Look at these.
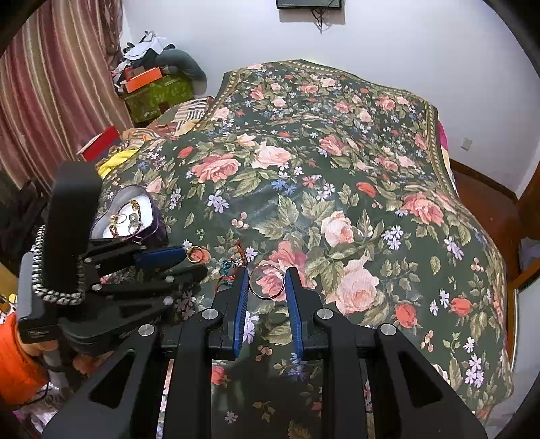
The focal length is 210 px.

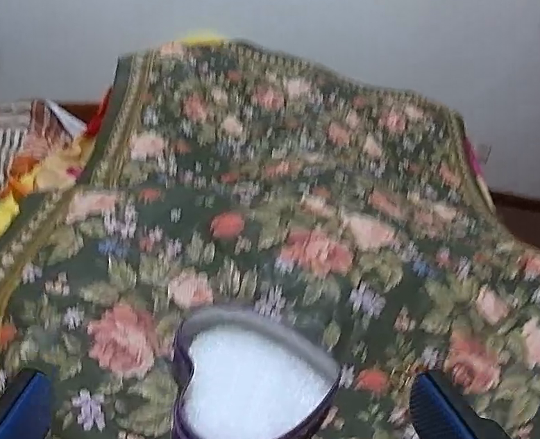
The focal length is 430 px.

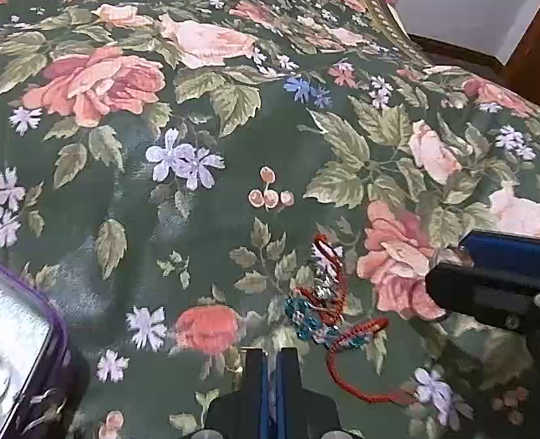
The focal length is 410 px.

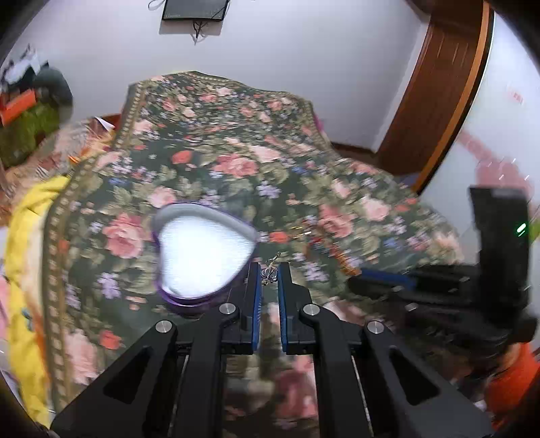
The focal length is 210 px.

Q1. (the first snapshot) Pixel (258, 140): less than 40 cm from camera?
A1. Yes.

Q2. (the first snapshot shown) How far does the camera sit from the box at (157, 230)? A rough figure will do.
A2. 20 cm.

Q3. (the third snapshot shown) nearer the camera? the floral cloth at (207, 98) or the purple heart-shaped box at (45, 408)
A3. The purple heart-shaped box.

